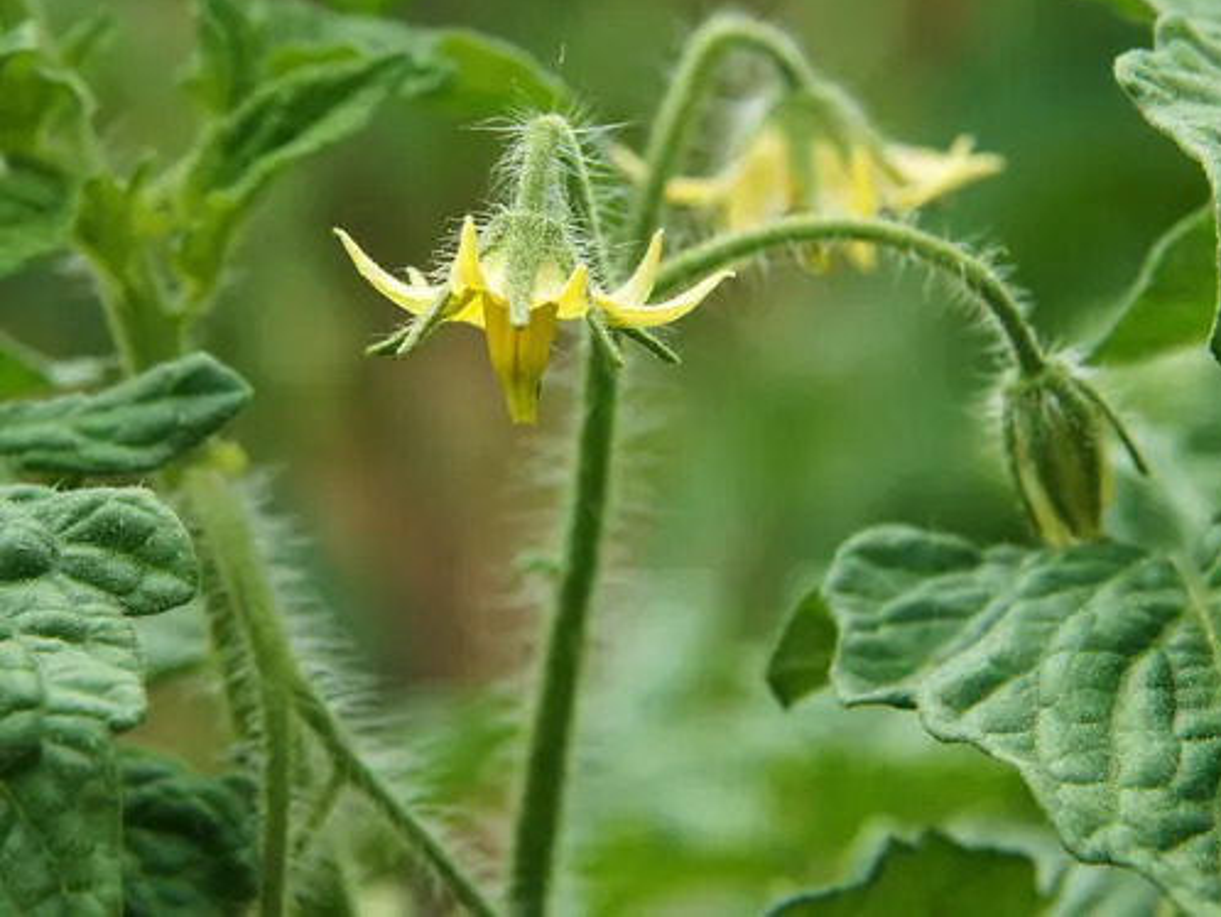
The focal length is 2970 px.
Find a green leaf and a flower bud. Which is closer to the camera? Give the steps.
Green leaf: pixel (359, 38), depth ≈ 20.1 cm
Flower bud: pixel (1057, 452), depth ≈ 17.8 cm
Depths: 17.8 < 20.1
Closer: flower bud
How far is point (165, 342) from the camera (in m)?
0.18
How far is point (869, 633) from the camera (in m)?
0.17
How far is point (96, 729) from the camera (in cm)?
14.5
